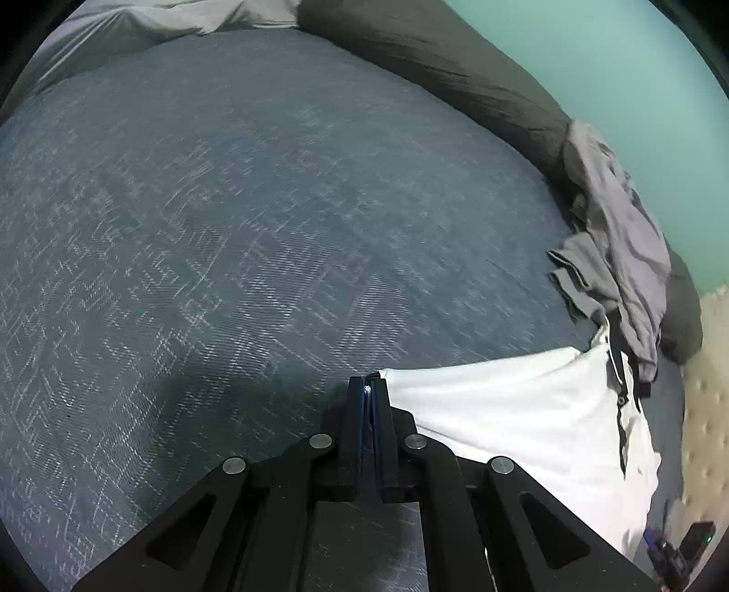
From the lens, the surface at (156, 308) is about 100 millimetres away.
The surface at (529, 247) is at a depth of 279 millimetres.
The 3D distance between the surface at (156, 308) and the surface at (467, 215) comes to 258 millimetres.
The surface at (467, 215) has a depth from the camera of 247 millimetres.
Along the camera's viewing axis, the surface at (367, 151) is 229 millimetres out.
In camera coordinates, the surface at (213, 375) has a depth of 101 millimetres.
The range from the camera to the surface at (317, 264) is 150 millimetres.
